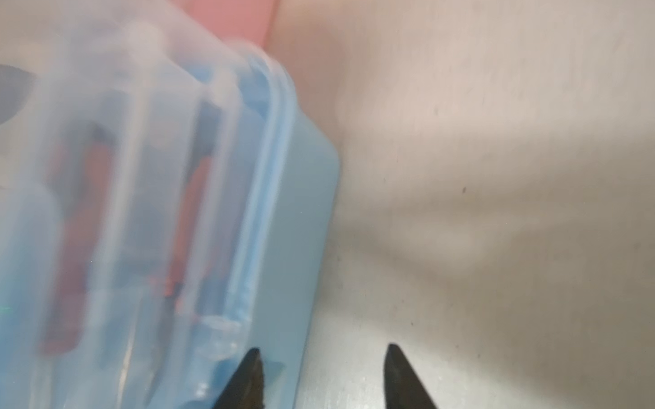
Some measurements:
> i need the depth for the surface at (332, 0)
17.9 centimetres.
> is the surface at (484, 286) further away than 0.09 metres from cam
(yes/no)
Yes.
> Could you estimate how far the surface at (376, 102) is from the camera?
15.9 centimetres.
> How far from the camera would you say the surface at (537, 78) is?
13.4 centimetres.
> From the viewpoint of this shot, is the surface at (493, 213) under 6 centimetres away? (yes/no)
No.
